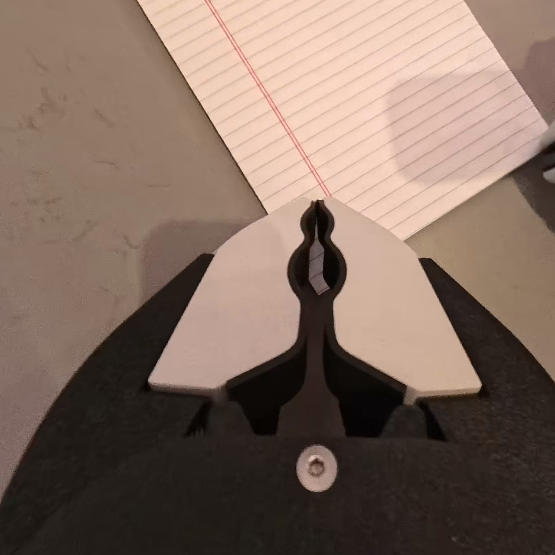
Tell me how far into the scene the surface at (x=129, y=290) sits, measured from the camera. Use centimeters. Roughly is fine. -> 15 cm
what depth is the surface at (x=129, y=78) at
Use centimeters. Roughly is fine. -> 15 cm
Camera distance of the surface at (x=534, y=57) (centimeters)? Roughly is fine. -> 13 cm
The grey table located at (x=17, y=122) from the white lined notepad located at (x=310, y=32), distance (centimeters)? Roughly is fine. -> 13 cm
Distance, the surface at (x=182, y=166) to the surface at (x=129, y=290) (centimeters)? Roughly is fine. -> 6 cm
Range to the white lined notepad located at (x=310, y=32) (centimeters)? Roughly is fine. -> 14 cm
